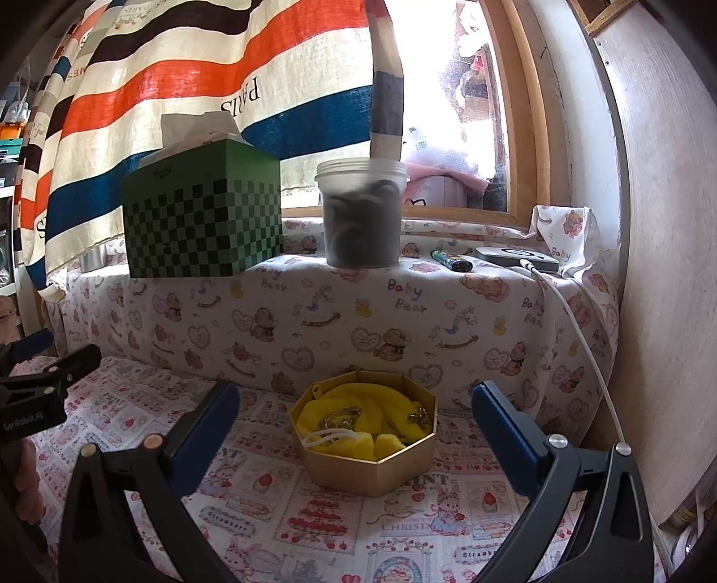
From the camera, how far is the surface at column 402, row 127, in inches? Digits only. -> 9.1
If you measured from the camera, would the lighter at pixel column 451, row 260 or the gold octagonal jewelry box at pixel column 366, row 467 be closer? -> gold octagonal jewelry box
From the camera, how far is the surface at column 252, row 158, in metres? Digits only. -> 0.246
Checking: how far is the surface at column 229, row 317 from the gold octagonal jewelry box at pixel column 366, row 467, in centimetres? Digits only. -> 20.8
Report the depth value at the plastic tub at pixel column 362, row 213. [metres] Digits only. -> 0.244
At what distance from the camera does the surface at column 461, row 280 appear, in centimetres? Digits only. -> 22.8
